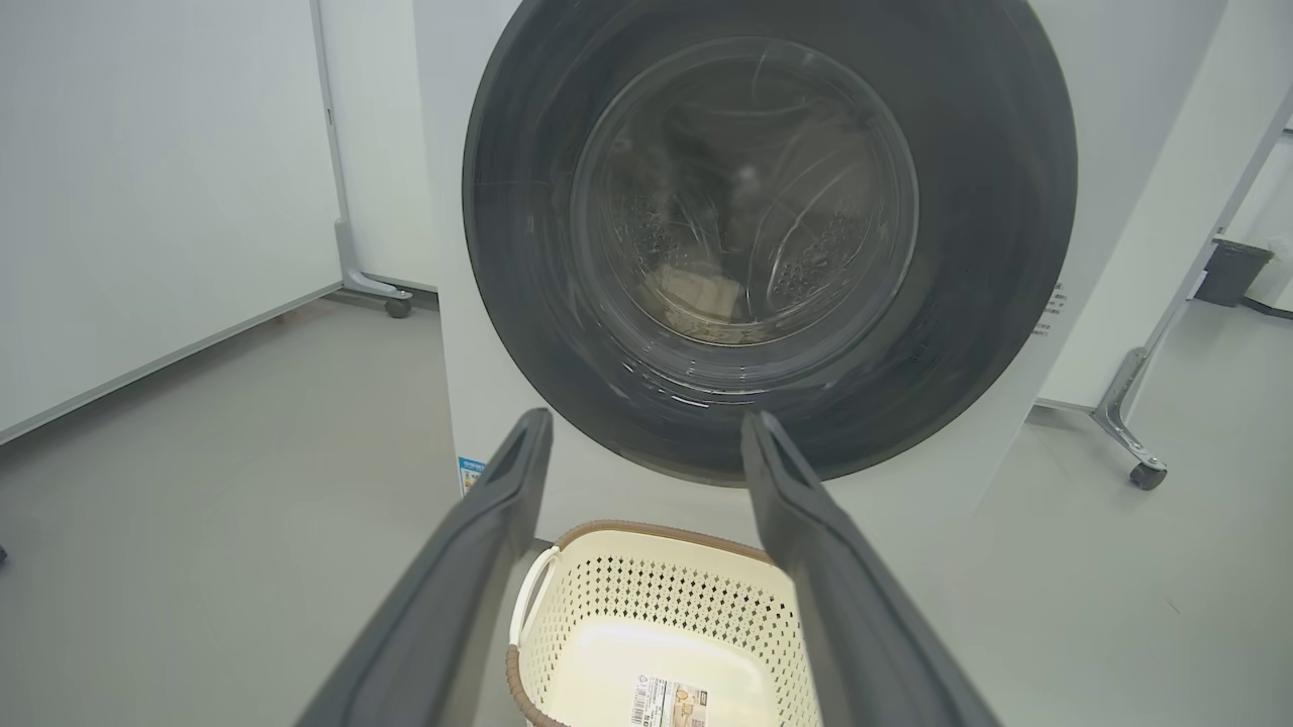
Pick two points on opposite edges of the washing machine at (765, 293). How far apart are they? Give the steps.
Physical size ≈ 58.6 cm
Opposite edges: (439, 293), (1089, 293)
Size in pixels = 1089 − 439 = 650 px
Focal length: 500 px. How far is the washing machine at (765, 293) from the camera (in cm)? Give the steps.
Depth = focal length × physical size / size in pixels = 500 × 58.6 / 650 = 45.1 cm
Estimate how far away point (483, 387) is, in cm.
57.0
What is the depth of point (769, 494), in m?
0.085
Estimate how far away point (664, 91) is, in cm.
40.8
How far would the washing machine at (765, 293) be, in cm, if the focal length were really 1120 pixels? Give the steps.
Depth = focal length × physical size / size in pixels = 1120 × 58.6 / 650 = 101.0 cm
